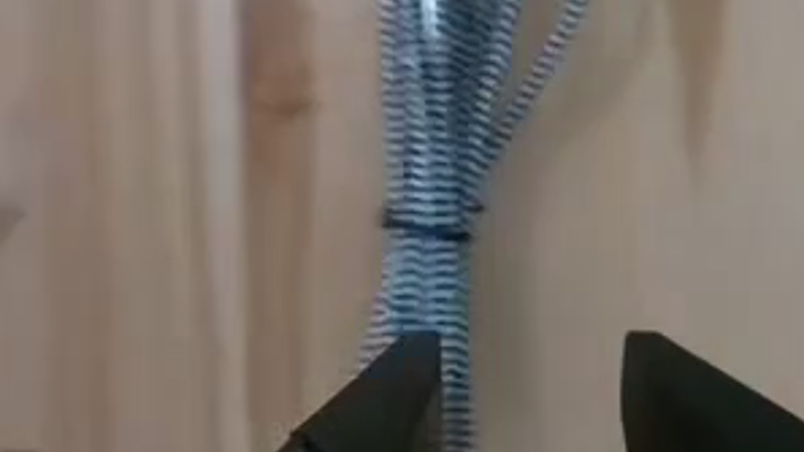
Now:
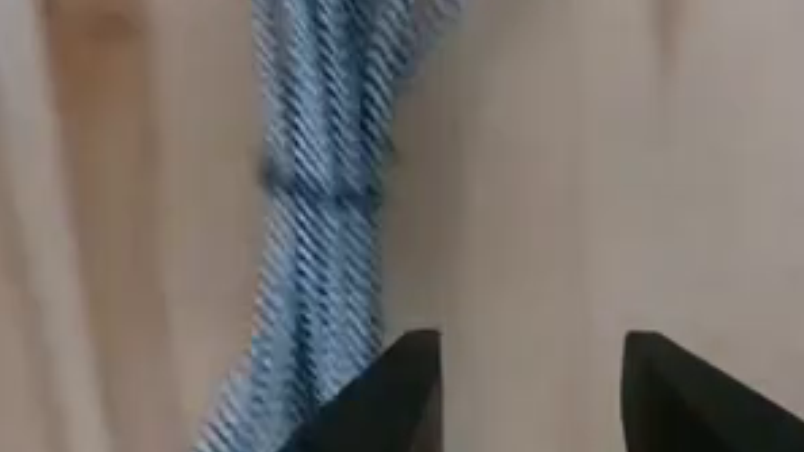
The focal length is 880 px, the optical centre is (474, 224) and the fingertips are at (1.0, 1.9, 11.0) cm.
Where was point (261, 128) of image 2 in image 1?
[385, 190]
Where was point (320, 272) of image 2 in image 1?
[422, 288]
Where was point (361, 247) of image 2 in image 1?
[455, 272]
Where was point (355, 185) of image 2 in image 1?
[454, 229]
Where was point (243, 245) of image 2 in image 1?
[366, 277]
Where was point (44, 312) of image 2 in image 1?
[217, 316]
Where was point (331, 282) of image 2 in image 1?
[429, 297]
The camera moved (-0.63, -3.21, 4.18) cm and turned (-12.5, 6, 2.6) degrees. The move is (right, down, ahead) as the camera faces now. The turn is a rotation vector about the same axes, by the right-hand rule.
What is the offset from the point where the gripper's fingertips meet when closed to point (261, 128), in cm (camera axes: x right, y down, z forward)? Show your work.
Match in image 1: (385, 190)
Lens distortion: small
Corrected for the turn = (385, 190) rotated by (12.5, -6, -2.6) degrees = (280, -3)
Disparity in y = -3 - 128 = -131 px
Pixels from centre = -3 - 224 = -227 px
Depth = (focal length * move down - pixels from centre * move ahead) / disparity = (880 * (-3.21) - (-227) * 4.18) / (-131) = (-2824.8 - (-948.86)) / (-131) = -1875.94 / (-131) = 14.3 cm
Right of the camera = (x - centre x) * depth / focal length = (261 - 474) * 14.3 / 880 = -3.5 cm
Down from the camera = (y - centre y) * depth / focal length = (128 - 224) * 14.3 / 880 = -1.6 cm
From the fingertips = (right, down, depth) - fingertips = (-3.5, -1.6, 14.3) - (1.0, 1.9, 11.0) = (-4.5, -3.5, 3.3) cm
Is that point where the fingertips would close? no
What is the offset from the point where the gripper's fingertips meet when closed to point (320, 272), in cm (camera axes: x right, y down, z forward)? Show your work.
Match in image 1: (422, 288)
Lens distortion: small
Corrected for the turn = (422, 288) rotated by (12.5, -6, -2.6) degrees = (326, 99)
Disparity in y = 99 - 272 = -173 px
Pixels from centre = 99 - 224 = -125 px
Depth = (focal length * move down - pixels from centre * move ahead) / disparity = (880 * (-3.21) - (-125) * 4.18) / (-173) = (-2824.8 - (-522.5)) / (-173) = -2302.3 / (-173) = 13.3 cm
Right of the camera = (x - centre x) * depth / focal length = (320 - 474) * 13.3 / 880 = -2.3 cm
Down from the camera = (y - centre y) * depth / focal length = (272 - 224) * 13.3 / 880 = 0.7 cm
From the fingertips = (right, down, depth) - fingertips = (-2.3, 0.7, 13.3) - (1.0, 1.9, 11.0) = (-3.3, -1.2, 2.3) cm
Is that point where the fingertips would close? no
